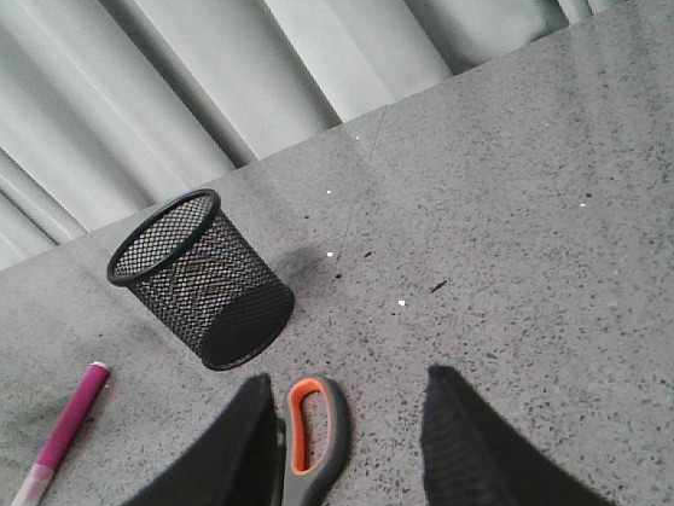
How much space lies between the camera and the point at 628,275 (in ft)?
0.940

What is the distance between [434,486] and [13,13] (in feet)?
2.432

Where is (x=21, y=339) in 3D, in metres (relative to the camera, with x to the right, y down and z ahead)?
(-0.354, 0.098, 0.678)

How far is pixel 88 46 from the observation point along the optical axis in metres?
0.640

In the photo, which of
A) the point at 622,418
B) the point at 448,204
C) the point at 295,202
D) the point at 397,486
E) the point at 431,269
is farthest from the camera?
the point at 295,202

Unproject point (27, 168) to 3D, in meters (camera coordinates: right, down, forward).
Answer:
(-0.400, -0.109, 0.782)

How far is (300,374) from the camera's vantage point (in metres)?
0.367

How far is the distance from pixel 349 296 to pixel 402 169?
0.474 feet

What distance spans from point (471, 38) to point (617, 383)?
1.467ft

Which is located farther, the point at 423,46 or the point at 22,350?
the point at 22,350

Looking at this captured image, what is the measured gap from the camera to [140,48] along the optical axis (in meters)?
0.670

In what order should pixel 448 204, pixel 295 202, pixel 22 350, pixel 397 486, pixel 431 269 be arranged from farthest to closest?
pixel 22 350 > pixel 295 202 > pixel 448 204 > pixel 431 269 > pixel 397 486

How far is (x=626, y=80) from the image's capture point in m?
0.415

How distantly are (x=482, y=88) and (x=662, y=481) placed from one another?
390mm

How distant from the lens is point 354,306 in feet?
1.279

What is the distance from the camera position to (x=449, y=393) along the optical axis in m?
0.098

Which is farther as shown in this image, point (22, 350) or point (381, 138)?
point (22, 350)

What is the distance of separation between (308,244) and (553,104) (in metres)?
0.218

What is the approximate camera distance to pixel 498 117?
47.5 centimetres

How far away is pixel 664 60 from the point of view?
0.408 meters

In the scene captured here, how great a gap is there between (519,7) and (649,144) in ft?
0.919

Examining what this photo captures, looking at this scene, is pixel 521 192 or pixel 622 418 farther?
pixel 521 192

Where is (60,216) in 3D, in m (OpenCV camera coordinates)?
(-0.387, -0.051, 0.847)
